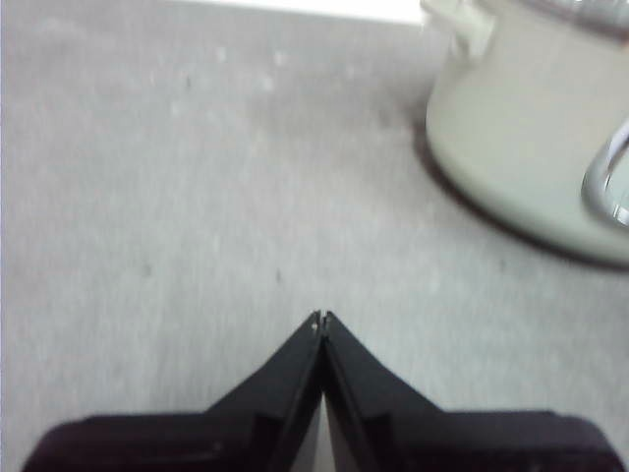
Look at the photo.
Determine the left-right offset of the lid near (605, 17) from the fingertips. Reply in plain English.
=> The left/right displacement of the lid near (605, 17) relative to the tool tip is 0.141 meters to the right.
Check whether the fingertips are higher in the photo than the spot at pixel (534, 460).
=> Yes.
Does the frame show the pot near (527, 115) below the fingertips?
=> No.
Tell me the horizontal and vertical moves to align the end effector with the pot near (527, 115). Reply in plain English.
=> To aim the arm at the pot, jog it 0.121 meters to the right and 0.046 meters up.
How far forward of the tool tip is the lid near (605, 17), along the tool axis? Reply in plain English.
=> The forward offset of the lid near (605, 17) from the gripper's fingertips along the tool axis is 0.131 meters.
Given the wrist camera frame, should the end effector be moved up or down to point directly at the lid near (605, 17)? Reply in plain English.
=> Judging by the wrist camera, the tool tip reaches alignment with the lid near (605, 17) by moving up.
